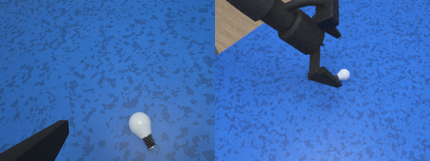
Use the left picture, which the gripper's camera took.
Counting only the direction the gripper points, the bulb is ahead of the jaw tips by 3.7 cm.
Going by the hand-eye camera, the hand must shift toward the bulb down.
